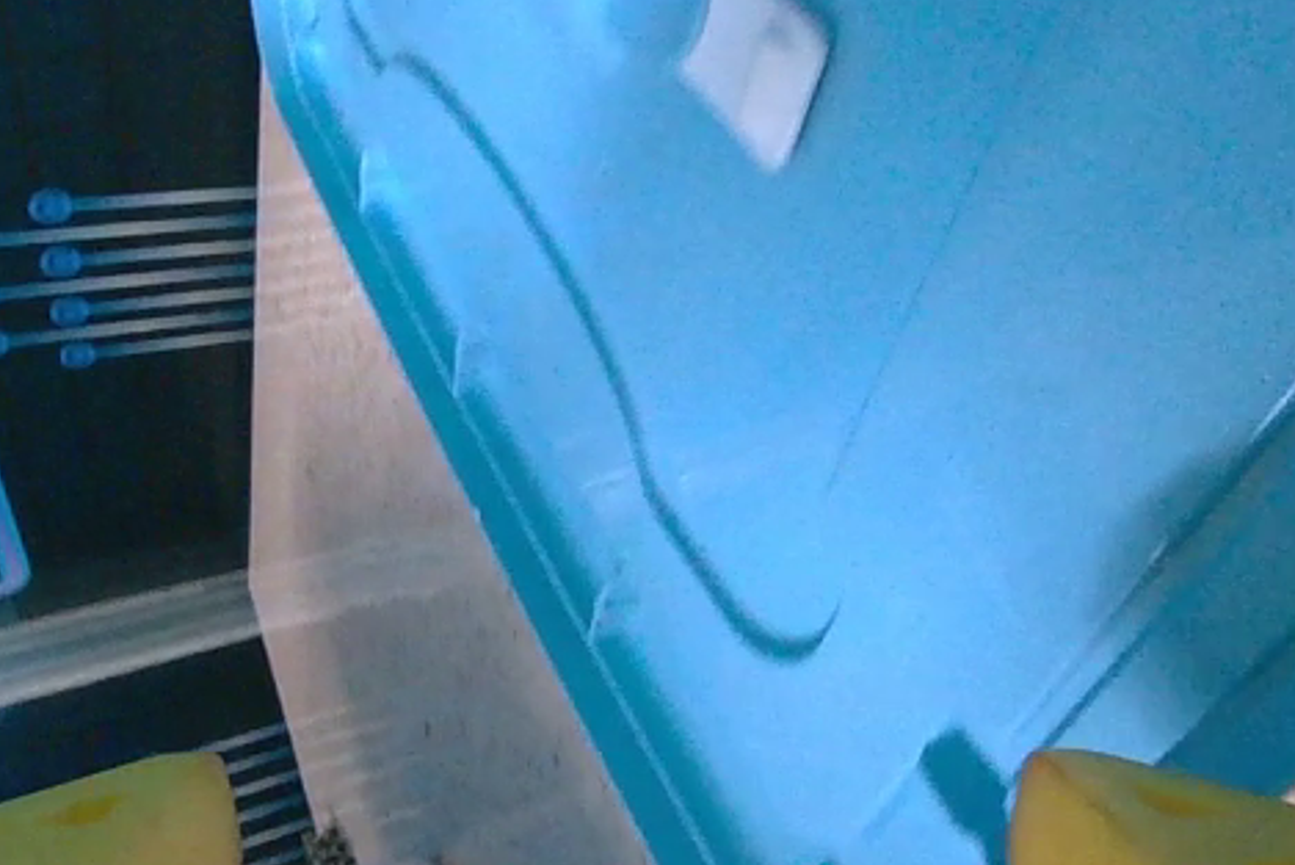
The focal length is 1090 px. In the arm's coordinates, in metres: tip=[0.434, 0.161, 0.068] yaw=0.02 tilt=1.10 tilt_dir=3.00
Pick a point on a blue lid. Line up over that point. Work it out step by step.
Blue lid: at (898, 175)
Going straight down, the gripper lands at: (1081, 648)
Gap right in the image ~ -0.032 m
Gap up in the image ~ 0.049 m
Image right, in the arm's axes = (cos(yaw), sin(yaw)) = (cos(0.02), sin(0.02)) = (1.000, 0.020)
Image up, in the arm's axes = (-sin(yaw), cos(yaw)) = (-0.020, 1.000)
Move = gap right * image right + gap up * image up = -0.032 * (1.000, 0.020) + 0.049 * (-0.020, 1.000) = (-0.033, 0.048) m
Target = tip + move = (0.434, 0.161) + (-0.033, 0.048) = (0.401, 0.209) m
Length of the move = sqrt((-0.033)**2 + 0.048**2) = 0.058 m
Already lined up (within 0.02 m)? 0.058 >= 0.02, so no
